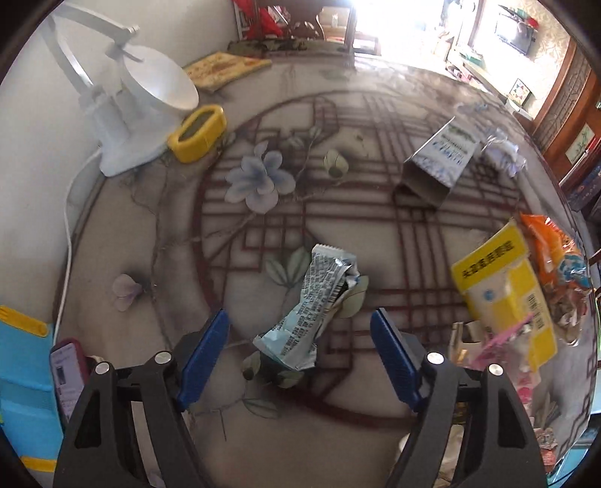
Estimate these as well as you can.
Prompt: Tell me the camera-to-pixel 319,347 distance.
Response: 0.156 metres

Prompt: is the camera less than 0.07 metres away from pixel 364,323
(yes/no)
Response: No

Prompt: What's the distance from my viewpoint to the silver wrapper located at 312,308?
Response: 0.143 metres

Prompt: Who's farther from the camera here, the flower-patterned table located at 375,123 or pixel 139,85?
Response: The flower-patterned table located at 375,123

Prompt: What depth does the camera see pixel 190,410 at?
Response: 0.135 metres

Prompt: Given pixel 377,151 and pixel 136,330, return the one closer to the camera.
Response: Pixel 136,330

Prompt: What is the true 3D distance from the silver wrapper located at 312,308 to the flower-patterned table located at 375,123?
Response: 0.252 metres

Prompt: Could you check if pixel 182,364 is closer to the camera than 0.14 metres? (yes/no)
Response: Yes

